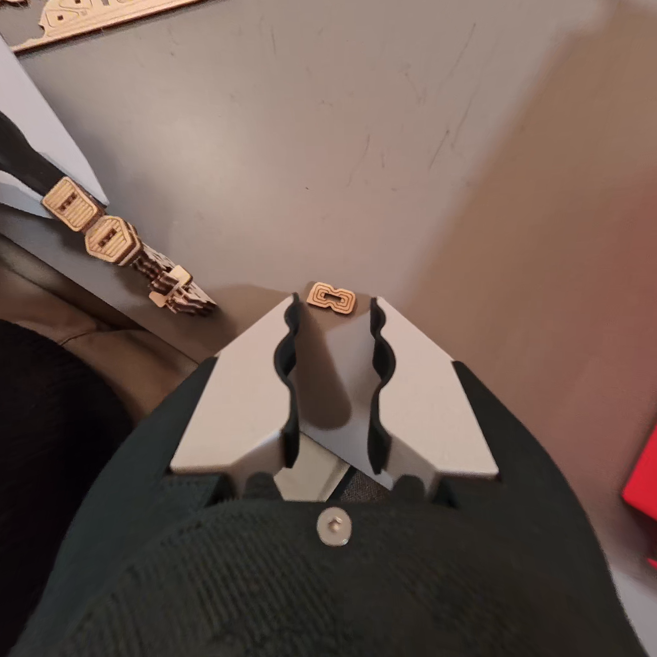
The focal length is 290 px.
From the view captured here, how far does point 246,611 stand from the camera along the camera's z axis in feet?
0.138

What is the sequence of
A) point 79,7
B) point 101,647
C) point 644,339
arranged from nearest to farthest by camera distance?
point 101,647 < point 644,339 < point 79,7

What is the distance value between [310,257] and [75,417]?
17.0cm

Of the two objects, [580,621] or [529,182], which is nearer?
[580,621]

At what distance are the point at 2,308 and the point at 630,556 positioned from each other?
43.6 cm

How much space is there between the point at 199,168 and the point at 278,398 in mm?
152

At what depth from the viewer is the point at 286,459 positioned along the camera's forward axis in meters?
0.075

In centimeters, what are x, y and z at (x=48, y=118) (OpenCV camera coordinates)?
(-11.4, -8.5, 12.1)

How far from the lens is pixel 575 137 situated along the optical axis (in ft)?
0.529

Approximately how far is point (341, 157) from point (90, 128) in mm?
145

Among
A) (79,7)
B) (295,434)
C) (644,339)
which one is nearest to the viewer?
(295,434)

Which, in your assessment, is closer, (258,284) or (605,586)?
(605,586)

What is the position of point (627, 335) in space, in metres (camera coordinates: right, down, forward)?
(0.158, 0.004, 0.150)

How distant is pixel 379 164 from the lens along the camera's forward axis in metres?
0.164

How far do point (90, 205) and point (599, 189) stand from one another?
0.253 metres

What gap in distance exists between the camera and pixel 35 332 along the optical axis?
0.208 meters

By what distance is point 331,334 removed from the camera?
0.512ft

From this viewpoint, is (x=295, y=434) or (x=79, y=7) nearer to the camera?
(x=295, y=434)

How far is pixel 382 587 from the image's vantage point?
0.044 metres

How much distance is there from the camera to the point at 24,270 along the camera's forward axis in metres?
0.247

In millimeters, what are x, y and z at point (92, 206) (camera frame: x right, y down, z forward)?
(-96, -50, 122)

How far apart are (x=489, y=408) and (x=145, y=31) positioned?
26.8cm

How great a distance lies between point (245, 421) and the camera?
73 mm
